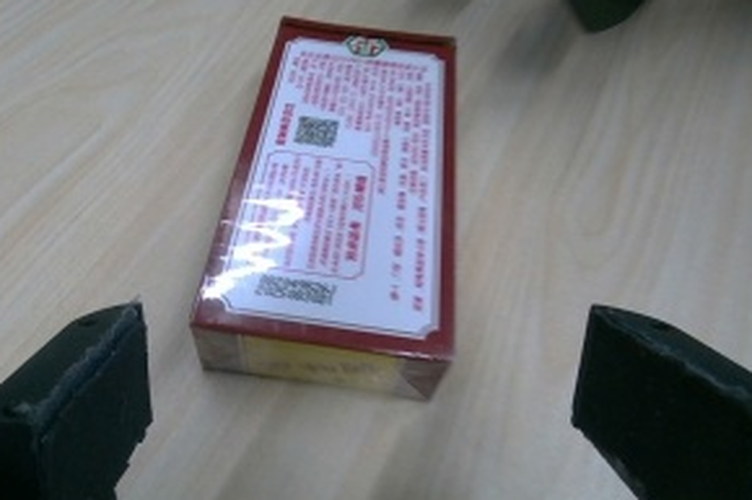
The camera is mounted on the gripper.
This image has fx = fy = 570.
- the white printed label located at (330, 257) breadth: 5.0cm
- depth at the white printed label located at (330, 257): 13.5cm
